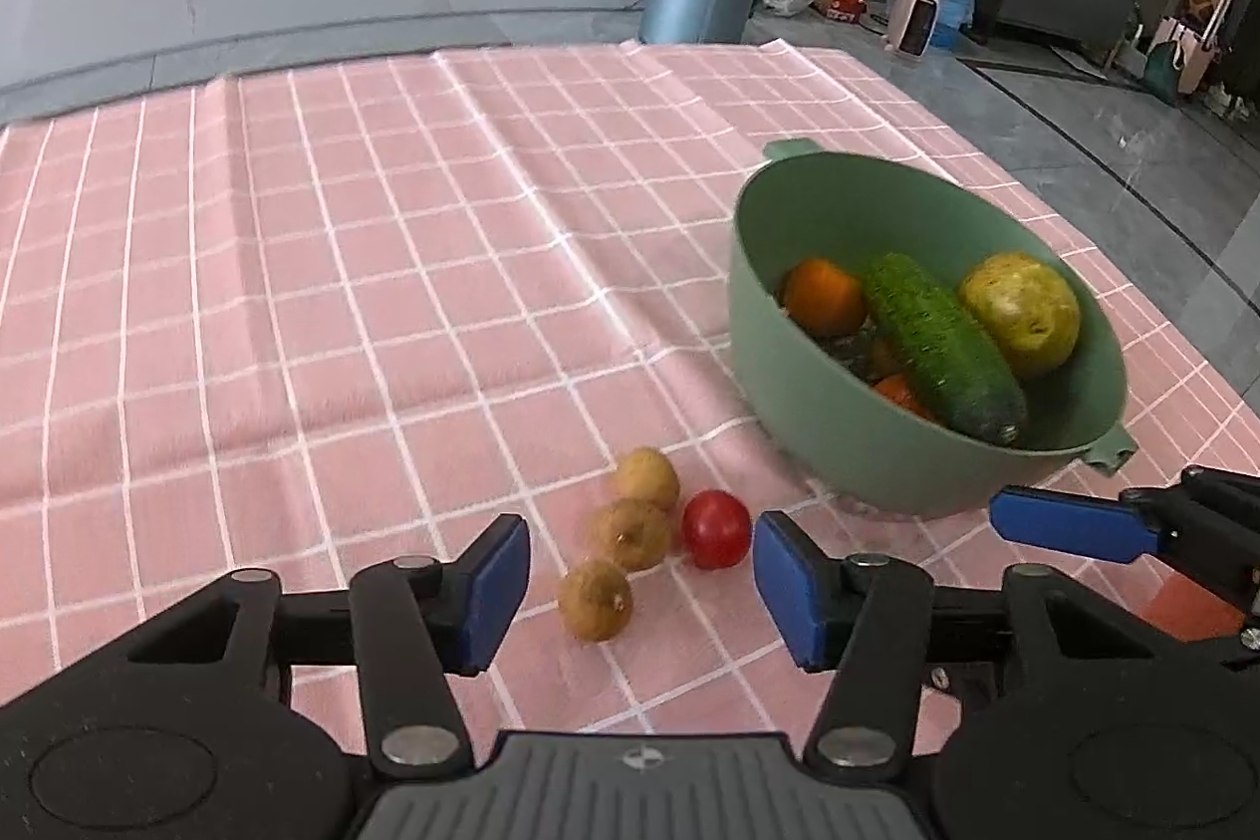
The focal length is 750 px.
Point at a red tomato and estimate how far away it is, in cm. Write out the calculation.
Position in the image: (714, 527)
Edge pixels: (715, 488), (715, 570)
Size in pixels = 570 - 488 = 82 px
True size ≈ 3.1 cm
Distance from the camera = focal length · true size / size in pixels = 750 · 3.1 / 82 = 28.4 cm
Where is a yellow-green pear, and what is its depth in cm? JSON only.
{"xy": [1021, 313], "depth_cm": 30.8}
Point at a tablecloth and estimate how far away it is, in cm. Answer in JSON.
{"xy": [239, 306], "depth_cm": 32.1}
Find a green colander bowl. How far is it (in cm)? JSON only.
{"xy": [767, 306], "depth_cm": 26.9}
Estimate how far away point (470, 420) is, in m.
0.307
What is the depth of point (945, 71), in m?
2.115
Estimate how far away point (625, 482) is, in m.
0.282
